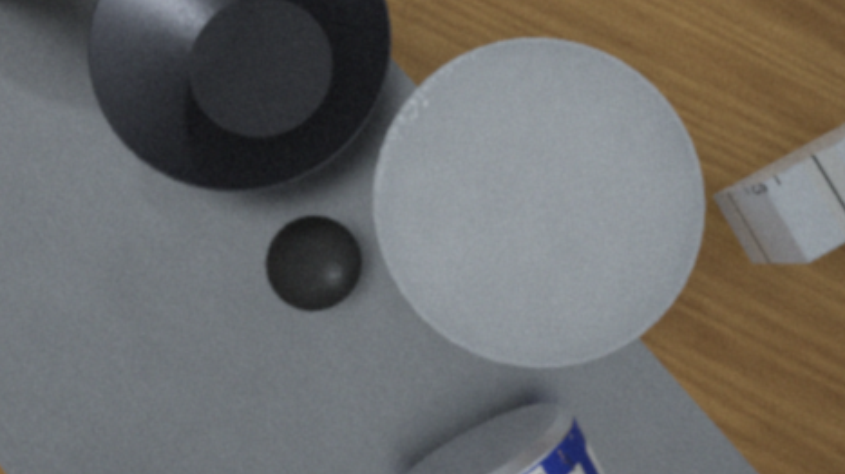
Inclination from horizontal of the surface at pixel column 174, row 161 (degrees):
53
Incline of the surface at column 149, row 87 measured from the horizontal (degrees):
52
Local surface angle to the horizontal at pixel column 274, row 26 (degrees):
0
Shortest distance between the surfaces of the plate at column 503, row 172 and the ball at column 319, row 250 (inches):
0.4
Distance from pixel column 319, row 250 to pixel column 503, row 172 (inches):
3.8
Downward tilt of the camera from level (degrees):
87
